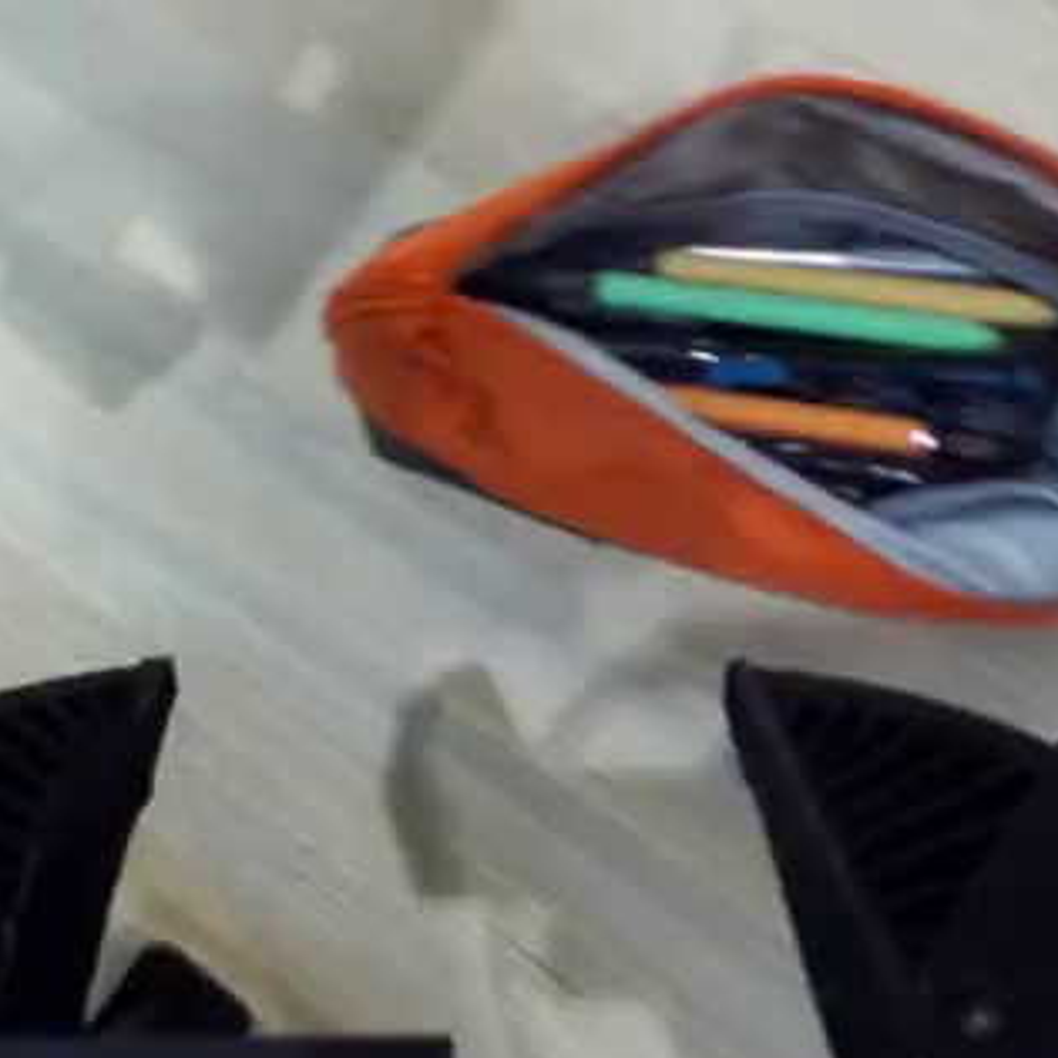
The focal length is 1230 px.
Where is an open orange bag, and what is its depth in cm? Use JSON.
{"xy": [760, 337], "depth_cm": 35.3}
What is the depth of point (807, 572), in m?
0.314
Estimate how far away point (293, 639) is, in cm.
41.9
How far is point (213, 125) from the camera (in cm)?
42.4
